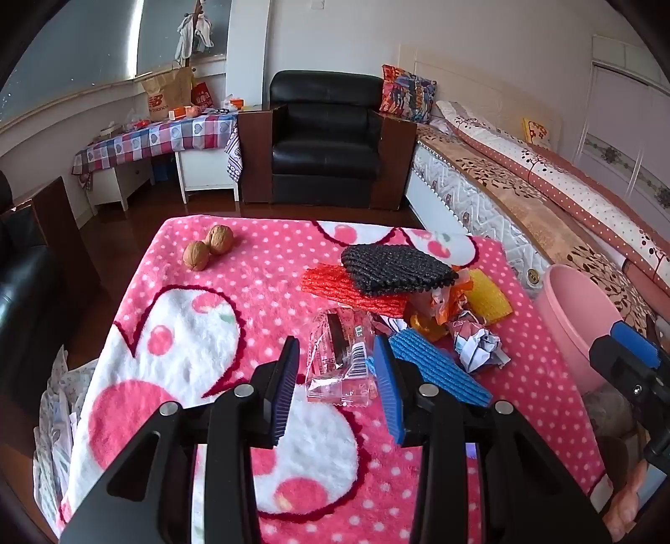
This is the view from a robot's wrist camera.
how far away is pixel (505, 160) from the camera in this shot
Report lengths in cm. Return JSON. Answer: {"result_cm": 84.3}
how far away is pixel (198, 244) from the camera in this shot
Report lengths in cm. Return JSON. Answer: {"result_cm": 26.2}
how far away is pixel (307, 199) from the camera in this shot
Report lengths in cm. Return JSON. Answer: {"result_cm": 136.1}
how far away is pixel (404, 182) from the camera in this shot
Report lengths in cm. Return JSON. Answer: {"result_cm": 132.7}
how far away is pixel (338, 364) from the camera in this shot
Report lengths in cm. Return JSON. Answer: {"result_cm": 18.2}
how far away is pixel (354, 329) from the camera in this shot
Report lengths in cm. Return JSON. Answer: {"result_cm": 19.8}
